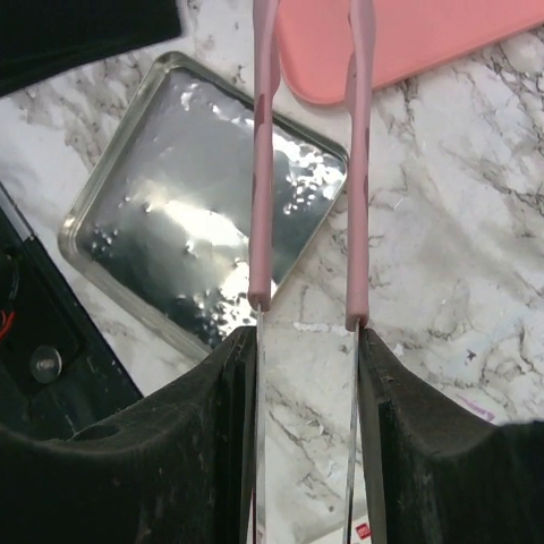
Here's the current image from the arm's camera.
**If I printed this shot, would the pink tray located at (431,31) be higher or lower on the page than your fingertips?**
higher

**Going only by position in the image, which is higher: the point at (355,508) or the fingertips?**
the fingertips

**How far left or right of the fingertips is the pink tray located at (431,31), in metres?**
right: 0.077 m

